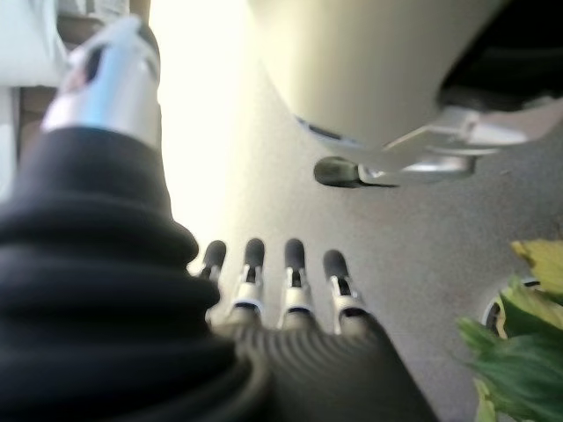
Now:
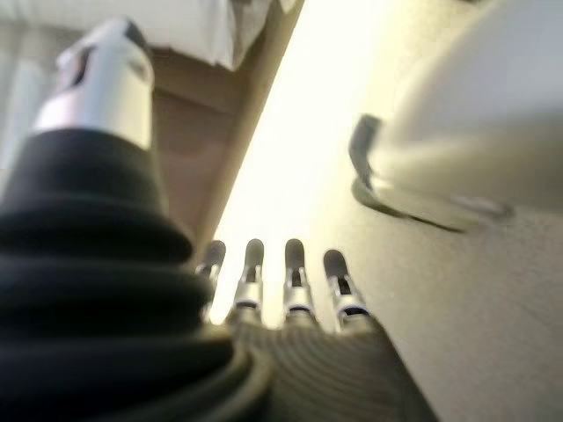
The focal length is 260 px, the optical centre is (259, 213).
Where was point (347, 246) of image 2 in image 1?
[248, 198]
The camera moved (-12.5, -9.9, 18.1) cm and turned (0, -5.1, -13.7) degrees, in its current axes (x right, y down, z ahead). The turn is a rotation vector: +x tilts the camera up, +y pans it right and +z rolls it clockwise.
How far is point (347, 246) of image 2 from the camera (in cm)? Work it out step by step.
Match in image 1: (248, 198)
Lens distortion: small
Corrected for the turn = (248, 198) rotated by (0, 5.1, 13.7) degrees = (275, 199)
Shift in x = 275 - 347 = -72 px
Pixels from centre = 275 - 259 = 16 px
Depth = (focal length × move right - pixels from centre × move ahead) / shift = (260 × (-12.5) - 16 × 18.1) / (-72) = (-3250 - 289.6) / (-72) = -3539.6 / (-72) = 49.2 cm
